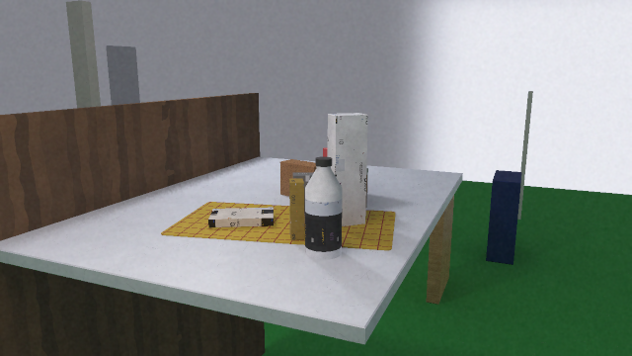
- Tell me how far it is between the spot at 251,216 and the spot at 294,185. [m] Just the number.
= 0.171
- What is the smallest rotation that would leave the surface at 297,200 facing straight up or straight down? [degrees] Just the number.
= 90
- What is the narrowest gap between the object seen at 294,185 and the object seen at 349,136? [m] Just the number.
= 0.079
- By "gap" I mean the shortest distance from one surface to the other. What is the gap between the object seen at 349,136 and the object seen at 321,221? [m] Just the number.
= 0.109
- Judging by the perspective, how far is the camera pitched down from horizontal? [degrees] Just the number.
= 13
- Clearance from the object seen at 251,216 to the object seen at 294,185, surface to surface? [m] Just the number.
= 0.066
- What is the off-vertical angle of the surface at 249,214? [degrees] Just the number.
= 89
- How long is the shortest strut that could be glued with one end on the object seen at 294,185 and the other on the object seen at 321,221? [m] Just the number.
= 0.038
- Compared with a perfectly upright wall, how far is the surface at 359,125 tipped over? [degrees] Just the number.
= 0
